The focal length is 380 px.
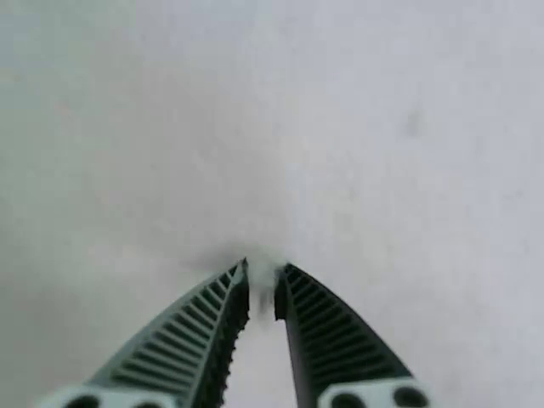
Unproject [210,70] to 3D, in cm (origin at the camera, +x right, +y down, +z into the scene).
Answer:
(-1.9, -4.1, 11.7)

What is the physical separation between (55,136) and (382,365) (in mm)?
114

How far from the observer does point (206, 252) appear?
13.0cm

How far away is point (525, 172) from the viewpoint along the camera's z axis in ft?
0.418

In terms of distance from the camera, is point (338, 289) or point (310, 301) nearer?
point (310, 301)

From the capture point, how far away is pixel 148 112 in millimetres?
120

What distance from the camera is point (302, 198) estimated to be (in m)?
0.127

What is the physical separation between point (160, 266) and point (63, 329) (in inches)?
1.64

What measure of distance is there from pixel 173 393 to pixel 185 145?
7.2 centimetres

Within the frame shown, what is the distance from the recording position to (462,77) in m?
0.120

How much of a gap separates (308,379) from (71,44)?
0.373ft

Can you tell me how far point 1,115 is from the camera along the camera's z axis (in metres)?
0.119

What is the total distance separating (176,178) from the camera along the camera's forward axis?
12.5 cm

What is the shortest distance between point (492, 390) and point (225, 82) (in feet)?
0.485

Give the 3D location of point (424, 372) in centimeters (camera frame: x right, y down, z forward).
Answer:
(5.6, 6.2, 14.2)

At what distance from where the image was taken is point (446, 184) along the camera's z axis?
0.418 ft

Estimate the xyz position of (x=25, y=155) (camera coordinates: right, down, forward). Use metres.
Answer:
(-0.078, -0.016, 0.122)

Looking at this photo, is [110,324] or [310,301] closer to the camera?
[310,301]

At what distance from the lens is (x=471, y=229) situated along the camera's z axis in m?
0.131

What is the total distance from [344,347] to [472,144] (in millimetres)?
79
